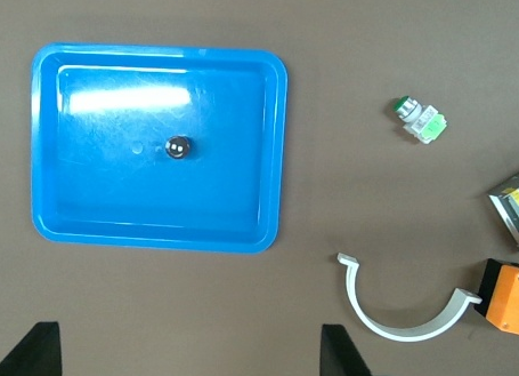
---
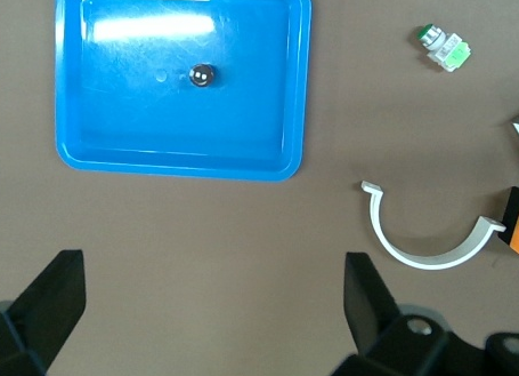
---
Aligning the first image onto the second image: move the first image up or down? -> Up.
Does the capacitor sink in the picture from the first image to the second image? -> No.
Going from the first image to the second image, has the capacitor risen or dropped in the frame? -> Risen.
